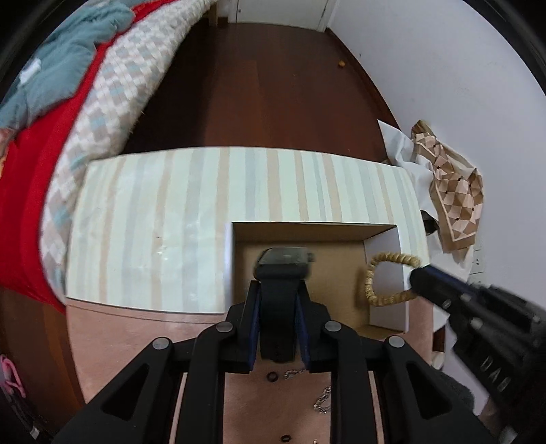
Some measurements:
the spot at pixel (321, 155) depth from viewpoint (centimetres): 29
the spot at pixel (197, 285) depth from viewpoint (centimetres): 22
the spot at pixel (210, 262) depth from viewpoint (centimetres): 23
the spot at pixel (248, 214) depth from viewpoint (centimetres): 25
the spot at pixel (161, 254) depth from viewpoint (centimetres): 22
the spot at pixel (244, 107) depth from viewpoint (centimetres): 85
